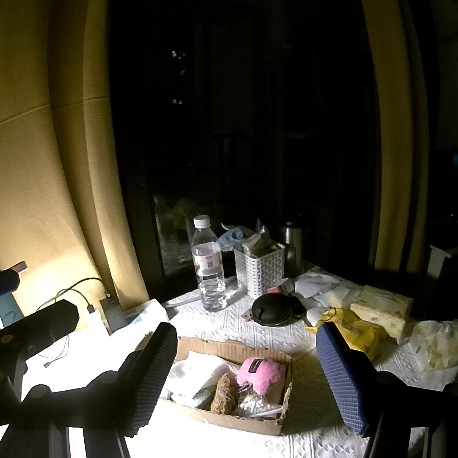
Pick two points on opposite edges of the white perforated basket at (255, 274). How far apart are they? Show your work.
Physical size: about 12.3 cm
Edges: (236, 275), (284, 266)
Size in the image = sqrt((284 - 236)^2 + (275 - 266)^2) = 49 px
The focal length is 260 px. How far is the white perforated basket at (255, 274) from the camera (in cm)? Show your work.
Distance from the camera = focal length * physical size / size in the image = 260 * 12.3 / 49 = 65.3 cm
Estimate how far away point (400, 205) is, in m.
0.758
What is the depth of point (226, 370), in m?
0.398
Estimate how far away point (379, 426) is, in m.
0.060
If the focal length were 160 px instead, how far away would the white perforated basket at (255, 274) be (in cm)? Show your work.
Distance from the camera = focal length * physical size / size in the image = 160 * 12.3 / 49 = 40.2 cm
